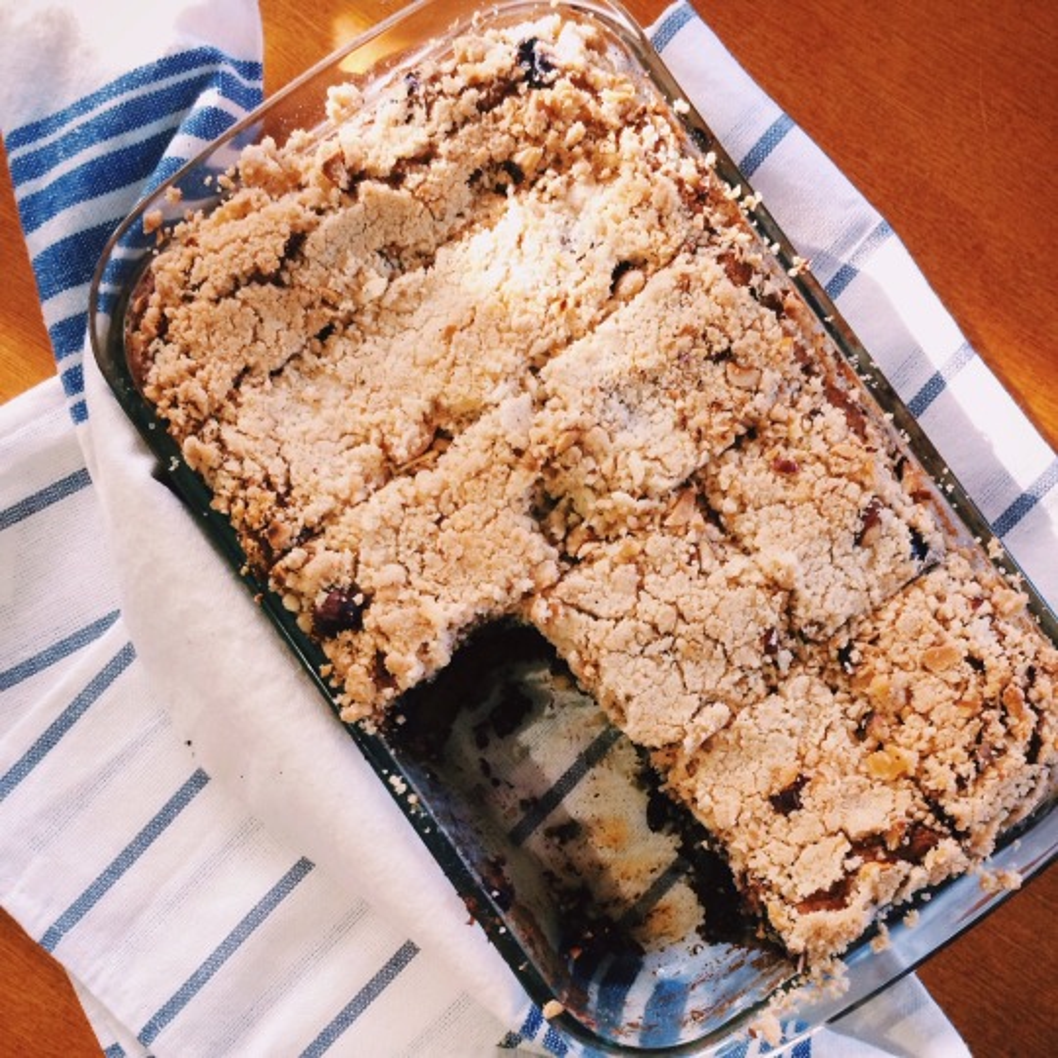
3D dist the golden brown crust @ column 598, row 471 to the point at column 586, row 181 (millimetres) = 101
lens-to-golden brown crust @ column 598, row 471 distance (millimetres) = 622
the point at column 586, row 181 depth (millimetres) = 632
